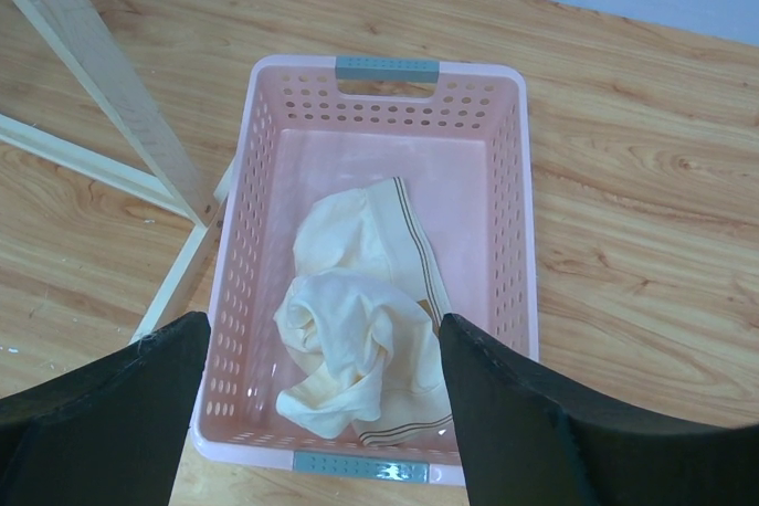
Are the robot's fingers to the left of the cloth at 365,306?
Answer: yes
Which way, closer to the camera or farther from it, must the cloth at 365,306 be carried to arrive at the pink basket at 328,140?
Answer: farther
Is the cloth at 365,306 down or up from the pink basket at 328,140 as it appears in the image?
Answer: down
